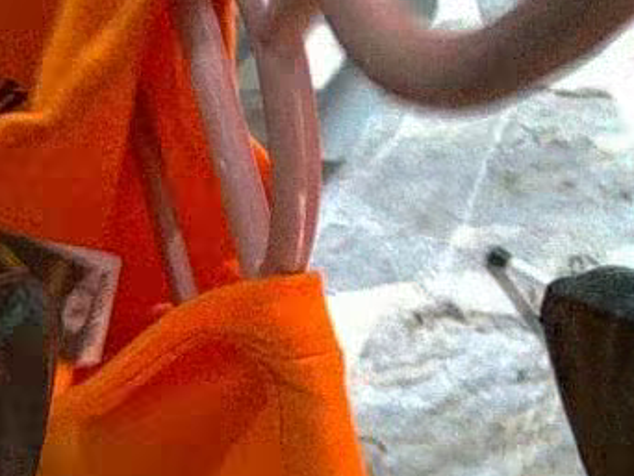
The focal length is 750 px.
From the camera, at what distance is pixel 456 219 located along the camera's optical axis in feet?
3.54

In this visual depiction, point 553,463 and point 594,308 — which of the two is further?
point 553,463

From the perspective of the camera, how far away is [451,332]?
1.00m

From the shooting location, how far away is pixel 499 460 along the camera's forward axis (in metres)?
0.96

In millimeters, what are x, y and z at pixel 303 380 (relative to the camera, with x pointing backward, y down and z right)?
(-121, 23, -2)

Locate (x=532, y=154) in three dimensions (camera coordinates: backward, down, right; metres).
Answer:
(-1.188, -0.126, 0.330)

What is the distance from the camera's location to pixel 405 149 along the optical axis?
3.565 feet

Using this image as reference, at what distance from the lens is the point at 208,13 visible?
16.0 centimetres

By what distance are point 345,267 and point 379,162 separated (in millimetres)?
172

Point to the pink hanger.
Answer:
(264,112)

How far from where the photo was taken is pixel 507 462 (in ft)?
3.17

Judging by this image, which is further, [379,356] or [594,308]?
[379,356]

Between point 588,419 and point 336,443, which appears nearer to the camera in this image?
point 588,419

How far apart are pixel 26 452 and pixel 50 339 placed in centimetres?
2.0

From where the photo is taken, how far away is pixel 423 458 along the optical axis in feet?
3.02

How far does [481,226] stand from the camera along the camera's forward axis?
3.575 ft

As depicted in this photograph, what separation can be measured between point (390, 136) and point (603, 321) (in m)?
1.01
